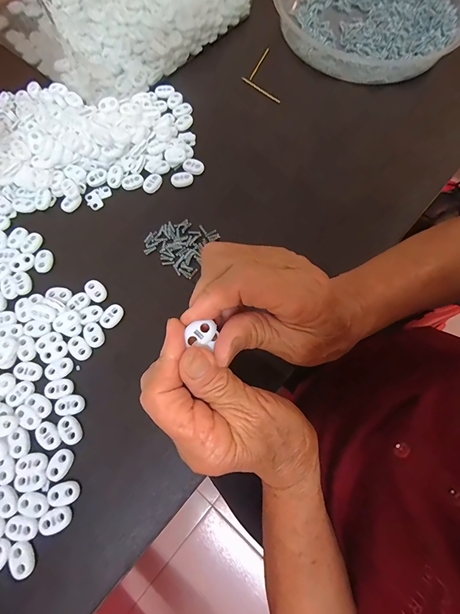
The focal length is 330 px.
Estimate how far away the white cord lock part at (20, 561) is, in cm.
22.8
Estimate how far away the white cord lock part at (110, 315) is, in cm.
29.0
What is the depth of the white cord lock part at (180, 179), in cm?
33.8
